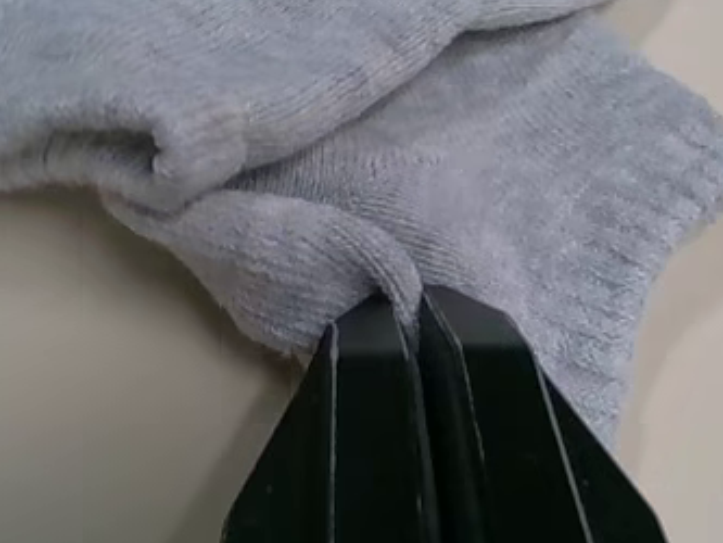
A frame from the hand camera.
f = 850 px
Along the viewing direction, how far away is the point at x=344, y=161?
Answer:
10.7cm.
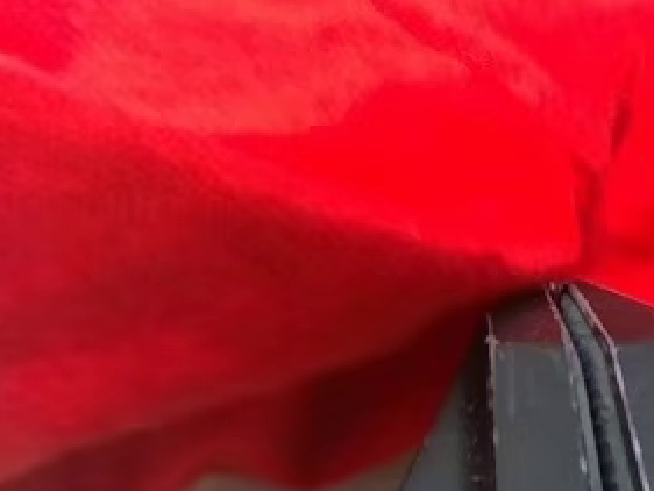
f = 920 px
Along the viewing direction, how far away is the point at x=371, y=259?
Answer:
7.3cm.
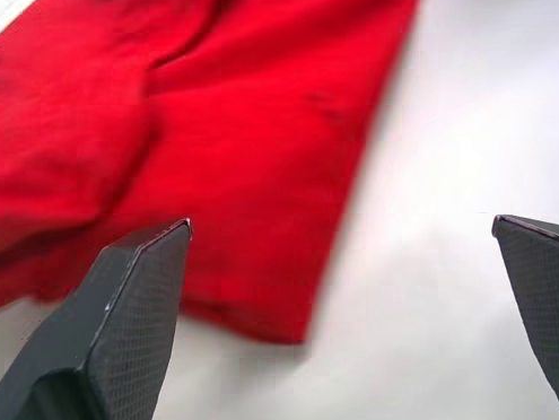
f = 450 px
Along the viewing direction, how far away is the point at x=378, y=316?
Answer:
12.4cm.
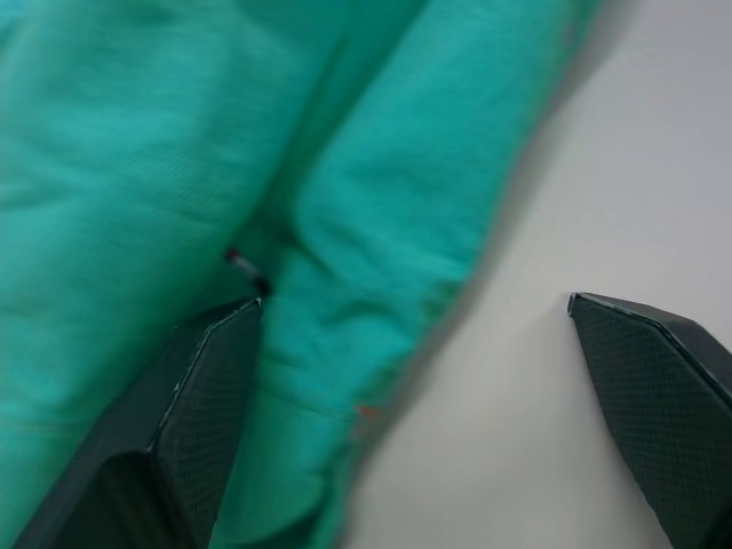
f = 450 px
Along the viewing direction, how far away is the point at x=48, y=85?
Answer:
7.1cm.
